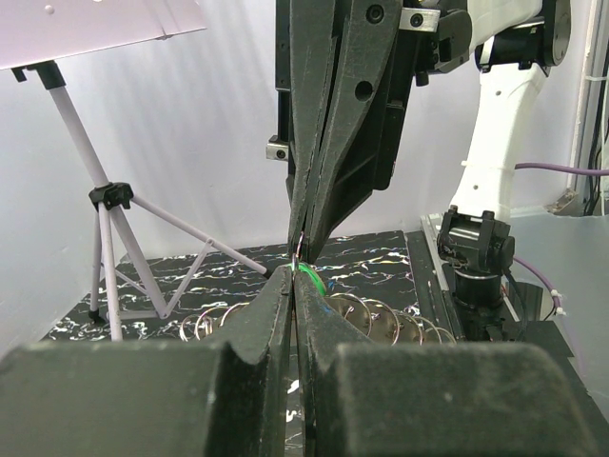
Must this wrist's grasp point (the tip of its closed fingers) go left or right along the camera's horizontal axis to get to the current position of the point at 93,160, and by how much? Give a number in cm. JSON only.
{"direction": "left", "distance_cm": 28.0}

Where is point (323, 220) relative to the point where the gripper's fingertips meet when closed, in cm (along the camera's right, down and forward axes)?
(1.3, -2.3, 1.6)

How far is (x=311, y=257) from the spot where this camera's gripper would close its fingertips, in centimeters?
1.6

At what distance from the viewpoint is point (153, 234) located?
93.0 cm

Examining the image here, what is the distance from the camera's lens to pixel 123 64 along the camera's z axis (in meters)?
0.721

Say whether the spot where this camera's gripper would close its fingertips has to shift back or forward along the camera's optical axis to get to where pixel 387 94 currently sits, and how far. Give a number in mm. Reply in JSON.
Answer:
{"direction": "forward", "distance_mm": 35}

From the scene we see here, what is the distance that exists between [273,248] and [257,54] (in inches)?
15.62

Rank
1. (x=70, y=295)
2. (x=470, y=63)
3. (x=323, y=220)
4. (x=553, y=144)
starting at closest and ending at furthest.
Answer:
(x=323, y=220) < (x=470, y=63) < (x=553, y=144) < (x=70, y=295)

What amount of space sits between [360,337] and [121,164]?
87.1 cm

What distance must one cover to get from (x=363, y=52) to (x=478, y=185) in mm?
370

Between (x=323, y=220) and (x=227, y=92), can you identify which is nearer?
(x=323, y=220)

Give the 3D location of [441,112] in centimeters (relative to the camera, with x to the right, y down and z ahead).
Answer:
(27.1, -22.4, 70.0)

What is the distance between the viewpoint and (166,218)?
58.4cm

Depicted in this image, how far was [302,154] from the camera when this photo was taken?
0.547 ft

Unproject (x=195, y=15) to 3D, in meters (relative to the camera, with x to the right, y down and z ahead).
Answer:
(-0.131, -0.277, 0.475)

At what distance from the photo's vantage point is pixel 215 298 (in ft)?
2.326

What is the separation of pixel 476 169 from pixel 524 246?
0.269 m

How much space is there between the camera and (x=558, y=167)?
0.503m

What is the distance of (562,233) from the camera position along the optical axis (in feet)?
2.174

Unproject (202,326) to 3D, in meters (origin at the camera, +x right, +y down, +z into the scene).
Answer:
(-0.163, 0.161, 0.636)

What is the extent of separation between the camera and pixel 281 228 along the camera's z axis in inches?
33.84

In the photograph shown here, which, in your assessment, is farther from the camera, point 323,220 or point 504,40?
point 504,40

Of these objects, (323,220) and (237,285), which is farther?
(237,285)

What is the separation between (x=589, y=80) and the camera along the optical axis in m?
0.621

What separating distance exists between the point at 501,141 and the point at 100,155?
789mm

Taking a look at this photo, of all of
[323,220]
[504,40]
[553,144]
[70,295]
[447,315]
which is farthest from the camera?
[70,295]

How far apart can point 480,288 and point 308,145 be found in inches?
17.36
